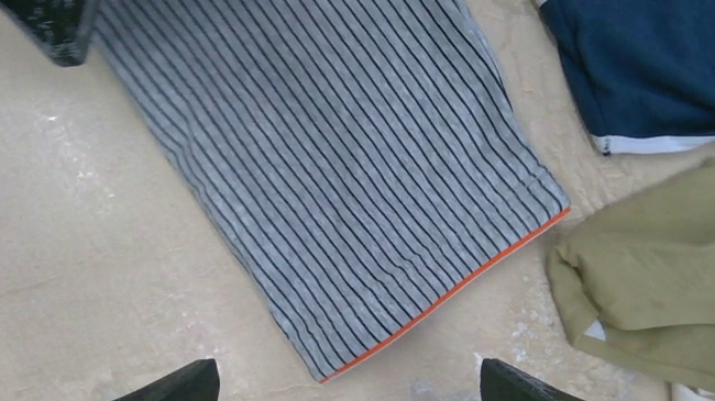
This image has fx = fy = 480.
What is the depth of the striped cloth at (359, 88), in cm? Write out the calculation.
Real span ≈ 16.9 cm
Edges: (193, 193), (472, 18)
Span in the image = √((472 - 193)² + (193 - 18)²) = 329 px
Distance from the camera = focal length × real span / span in the image = 480 × 16.9 / 329 = 24.7 cm
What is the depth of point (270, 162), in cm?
24.6
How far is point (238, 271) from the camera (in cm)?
25.0
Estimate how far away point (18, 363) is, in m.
0.247
